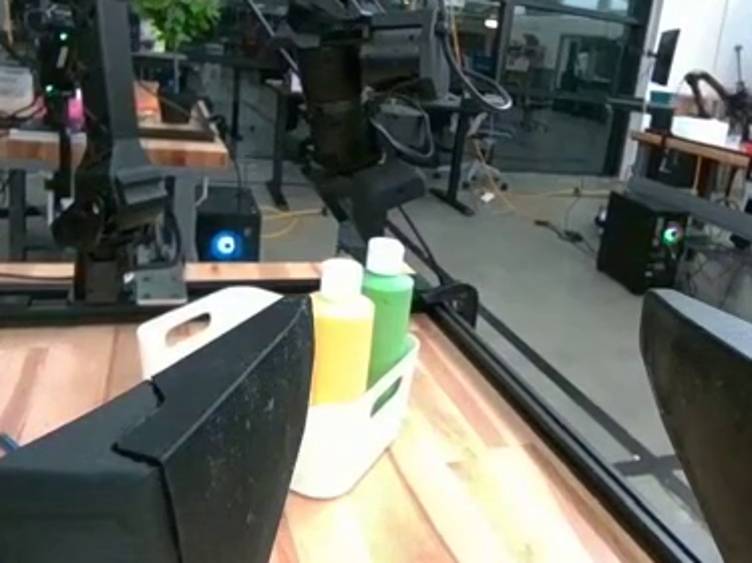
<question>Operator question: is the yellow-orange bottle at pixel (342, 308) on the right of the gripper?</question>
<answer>no</answer>
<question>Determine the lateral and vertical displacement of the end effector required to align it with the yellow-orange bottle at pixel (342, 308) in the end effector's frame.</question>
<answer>2.8 inches left, 6.0 inches down</answer>
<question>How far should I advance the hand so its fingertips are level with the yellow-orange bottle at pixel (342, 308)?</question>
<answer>11.5 inches</answer>
